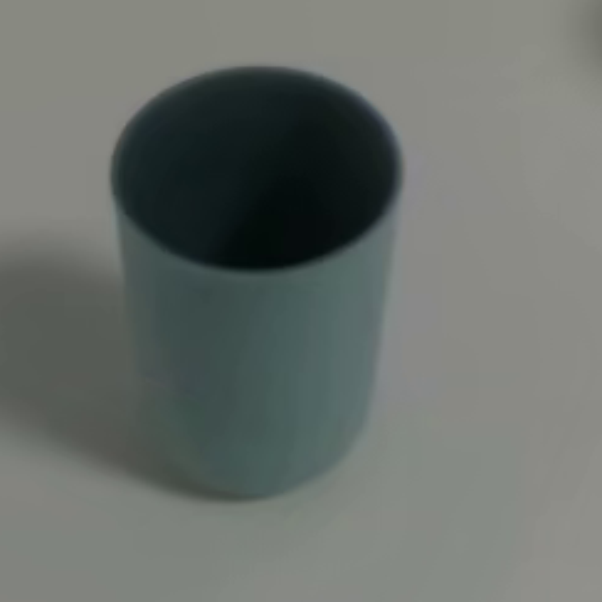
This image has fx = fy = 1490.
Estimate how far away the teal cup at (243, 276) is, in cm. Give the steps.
True size ≈ 10.6 cm
Opposite edges: (215, 491), (270, 70)
Size in pixels = √((270 - 215)² + (491 - 70)²) = 425 px
Distance from the camera = focal length · true size / size in pixels = 1490 · 10.6 / 425 = 37.2 cm
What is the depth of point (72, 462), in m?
0.395
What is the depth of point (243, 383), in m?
0.338
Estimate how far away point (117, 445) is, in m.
0.398
